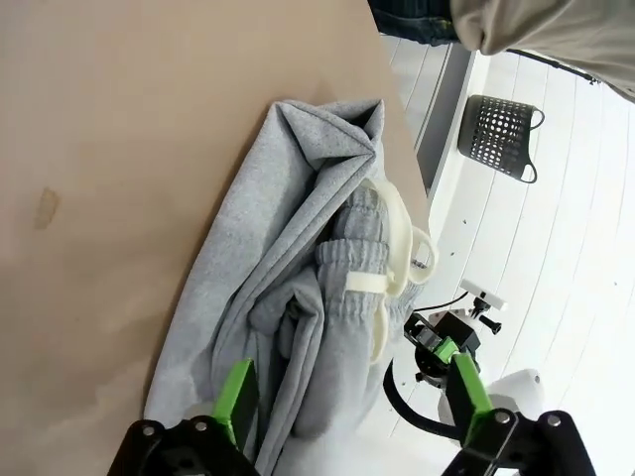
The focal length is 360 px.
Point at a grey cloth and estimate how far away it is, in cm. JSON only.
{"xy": [265, 297], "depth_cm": 18.1}
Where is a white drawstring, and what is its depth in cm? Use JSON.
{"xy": [407, 238], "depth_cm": 18.7}
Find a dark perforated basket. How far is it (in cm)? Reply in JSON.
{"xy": [497, 126], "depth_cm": 84.2}
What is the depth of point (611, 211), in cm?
140.4
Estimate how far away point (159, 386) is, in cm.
14.9
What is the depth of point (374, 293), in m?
0.178
